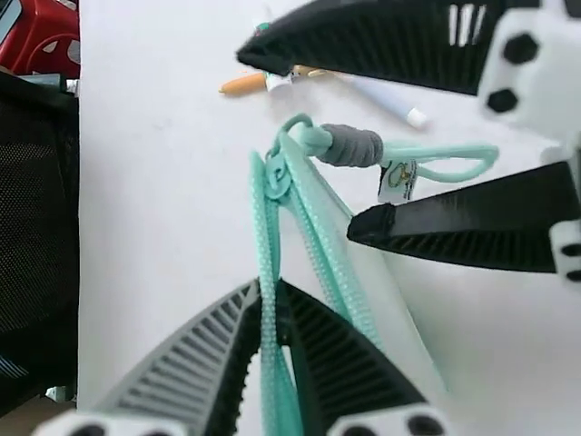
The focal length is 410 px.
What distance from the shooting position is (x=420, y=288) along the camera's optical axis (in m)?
0.314

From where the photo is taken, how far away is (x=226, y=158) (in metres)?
0.394

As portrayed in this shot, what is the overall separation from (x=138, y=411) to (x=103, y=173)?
450 millimetres

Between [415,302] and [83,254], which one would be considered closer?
[415,302]

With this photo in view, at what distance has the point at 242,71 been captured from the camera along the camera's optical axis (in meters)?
0.379

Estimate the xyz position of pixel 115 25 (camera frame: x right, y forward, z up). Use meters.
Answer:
(-0.194, 0.456, 0.215)

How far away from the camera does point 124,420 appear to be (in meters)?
0.078

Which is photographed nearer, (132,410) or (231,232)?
(132,410)

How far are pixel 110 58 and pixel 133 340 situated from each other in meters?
0.319

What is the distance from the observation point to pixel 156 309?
45.0cm

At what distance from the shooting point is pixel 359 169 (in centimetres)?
33.2

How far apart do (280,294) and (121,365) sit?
43.3 centimetres

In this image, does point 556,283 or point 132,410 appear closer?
point 132,410

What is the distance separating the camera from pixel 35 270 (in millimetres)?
477

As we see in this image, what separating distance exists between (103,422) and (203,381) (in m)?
0.020

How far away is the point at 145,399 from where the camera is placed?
85 mm

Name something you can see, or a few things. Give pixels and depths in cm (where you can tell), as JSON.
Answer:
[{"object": "orange stick", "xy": [242, 84], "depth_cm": 37.1}, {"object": "white pen", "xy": [387, 98], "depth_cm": 31.7}, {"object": "slider", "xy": [277, 172]}, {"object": "pouch", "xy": [368, 272]}]

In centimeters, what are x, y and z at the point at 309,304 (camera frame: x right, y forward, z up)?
(0.5, 11.7, -2.4)
